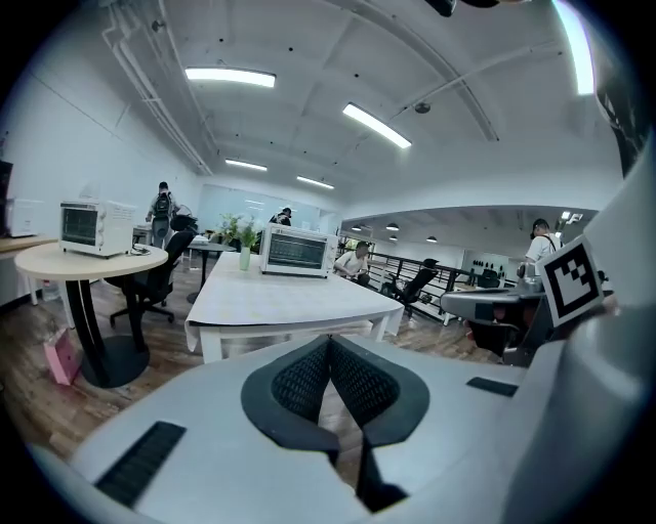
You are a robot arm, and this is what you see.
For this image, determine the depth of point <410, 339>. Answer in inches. 75.8
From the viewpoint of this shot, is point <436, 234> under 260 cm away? No
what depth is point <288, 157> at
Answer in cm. 482.9
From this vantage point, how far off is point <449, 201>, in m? 3.005
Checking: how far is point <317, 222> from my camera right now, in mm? 6347
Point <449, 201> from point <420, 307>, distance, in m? 2.600
